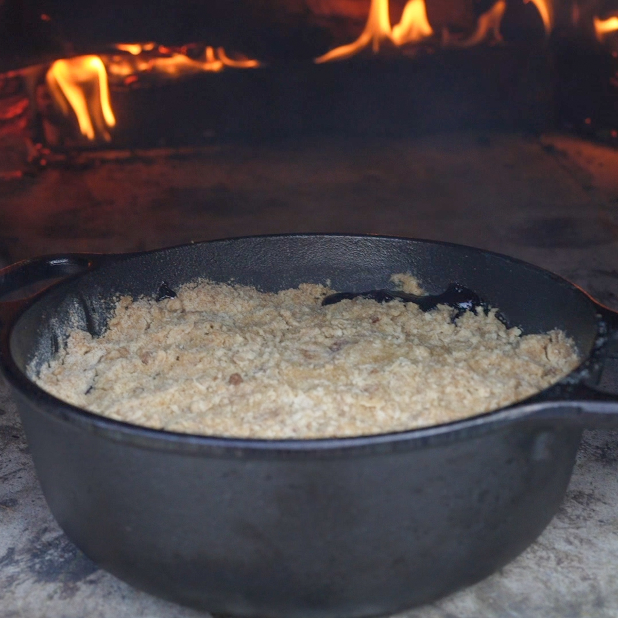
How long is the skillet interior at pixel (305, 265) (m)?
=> 0.269
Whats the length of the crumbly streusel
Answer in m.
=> 0.219
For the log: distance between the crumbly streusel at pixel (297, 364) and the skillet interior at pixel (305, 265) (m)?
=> 0.111
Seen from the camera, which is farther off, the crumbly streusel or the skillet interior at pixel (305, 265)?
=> skillet interior
